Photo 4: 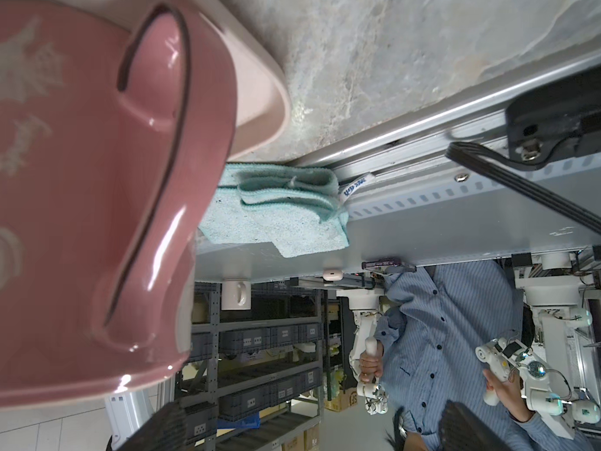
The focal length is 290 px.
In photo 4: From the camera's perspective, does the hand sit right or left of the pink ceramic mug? Right.
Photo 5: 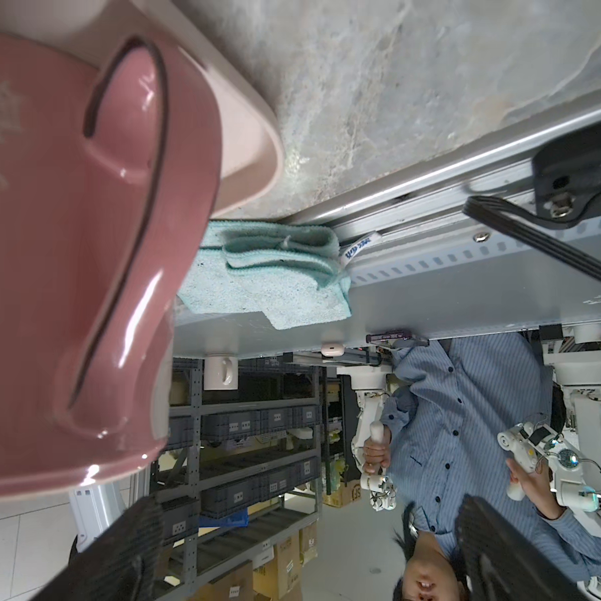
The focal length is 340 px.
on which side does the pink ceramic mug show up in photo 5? Left.
